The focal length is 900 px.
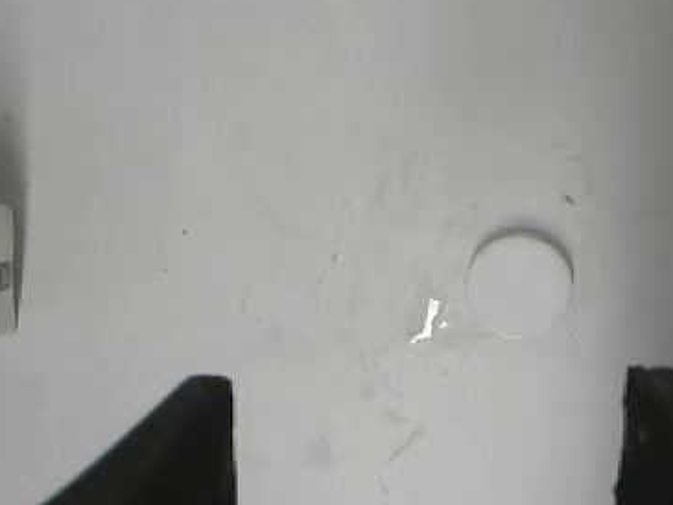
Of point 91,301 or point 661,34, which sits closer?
point 661,34

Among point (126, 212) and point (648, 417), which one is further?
point (126, 212)

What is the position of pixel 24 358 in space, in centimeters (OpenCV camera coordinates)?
(-12.2, 4.2, 37.8)

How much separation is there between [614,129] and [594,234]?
39mm

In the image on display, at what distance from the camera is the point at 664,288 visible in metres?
0.320

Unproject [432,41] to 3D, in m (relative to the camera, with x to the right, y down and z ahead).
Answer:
(0.034, -0.076, 0.323)

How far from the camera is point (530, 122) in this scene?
1.051 ft

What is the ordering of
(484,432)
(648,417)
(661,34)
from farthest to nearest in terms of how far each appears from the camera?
(484,432), (661,34), (648,417)

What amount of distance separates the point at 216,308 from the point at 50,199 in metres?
0.076

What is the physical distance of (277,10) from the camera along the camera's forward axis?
1.092 ft

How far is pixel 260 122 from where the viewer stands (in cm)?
34.2

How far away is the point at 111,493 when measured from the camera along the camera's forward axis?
0.297 ft

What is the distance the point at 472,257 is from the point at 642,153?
7.2cm

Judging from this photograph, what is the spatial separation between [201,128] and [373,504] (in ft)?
0.524

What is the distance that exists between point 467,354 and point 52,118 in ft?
0.593

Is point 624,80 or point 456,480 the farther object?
point 456,480

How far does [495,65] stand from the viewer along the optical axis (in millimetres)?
319

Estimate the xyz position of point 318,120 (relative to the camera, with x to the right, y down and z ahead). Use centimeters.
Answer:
(-0.7, -4.9, 33.7)

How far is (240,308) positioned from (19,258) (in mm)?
88

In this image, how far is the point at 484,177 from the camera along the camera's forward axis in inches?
12.89

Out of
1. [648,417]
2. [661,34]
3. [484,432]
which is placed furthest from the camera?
[484,432]

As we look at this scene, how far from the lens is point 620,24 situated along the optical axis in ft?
1.006

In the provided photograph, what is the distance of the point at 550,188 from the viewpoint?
1.059ft
